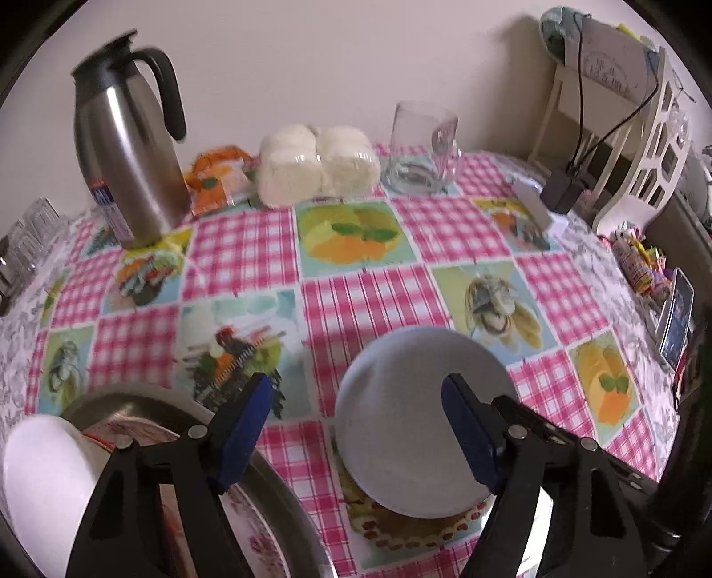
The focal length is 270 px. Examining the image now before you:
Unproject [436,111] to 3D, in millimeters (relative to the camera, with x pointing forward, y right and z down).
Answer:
(291, 111, -264)

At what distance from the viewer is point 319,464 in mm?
165

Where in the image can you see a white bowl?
[40,480]

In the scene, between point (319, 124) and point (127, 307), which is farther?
point (319, 124)

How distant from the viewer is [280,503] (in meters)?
0.11

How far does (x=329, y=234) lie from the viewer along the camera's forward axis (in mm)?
282

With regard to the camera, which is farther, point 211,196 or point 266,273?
point 211,196

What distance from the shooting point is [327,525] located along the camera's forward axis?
0.14 metres

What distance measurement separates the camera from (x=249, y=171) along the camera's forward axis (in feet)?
1.02

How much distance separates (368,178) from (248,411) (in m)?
0.29

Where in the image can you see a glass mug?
(423, 147)

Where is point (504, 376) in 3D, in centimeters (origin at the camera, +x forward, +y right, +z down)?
(15.3, 9.6, 4.5)

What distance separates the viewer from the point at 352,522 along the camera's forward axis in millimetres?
142

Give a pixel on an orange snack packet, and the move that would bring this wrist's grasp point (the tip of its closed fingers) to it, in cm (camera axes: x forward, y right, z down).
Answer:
(214, 178), offset (14.9, -17.4, -19.2)

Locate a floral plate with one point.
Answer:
[258, 534]

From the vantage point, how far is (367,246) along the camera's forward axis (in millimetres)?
276

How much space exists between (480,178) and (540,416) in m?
0.40

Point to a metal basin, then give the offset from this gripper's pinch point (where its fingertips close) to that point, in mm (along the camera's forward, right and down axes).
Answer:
(147, 400), offset (-7, -126, 23)

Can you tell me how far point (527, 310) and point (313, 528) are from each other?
0.27 m

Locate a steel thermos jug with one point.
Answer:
(129, 160)

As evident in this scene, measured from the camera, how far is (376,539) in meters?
0.14

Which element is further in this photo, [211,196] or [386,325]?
[211,196]

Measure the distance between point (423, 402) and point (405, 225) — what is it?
0.21 metres
